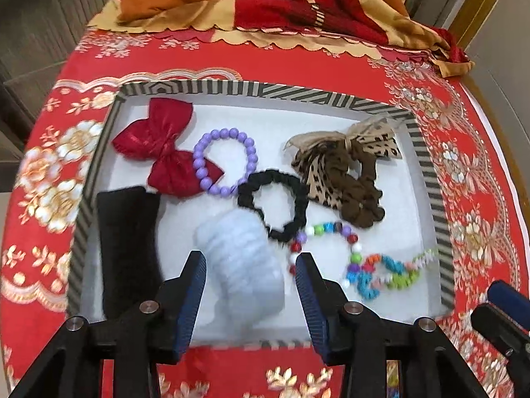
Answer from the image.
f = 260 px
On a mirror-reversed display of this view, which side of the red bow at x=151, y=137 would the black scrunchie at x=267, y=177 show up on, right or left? left
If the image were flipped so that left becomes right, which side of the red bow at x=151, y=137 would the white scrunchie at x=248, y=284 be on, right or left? left
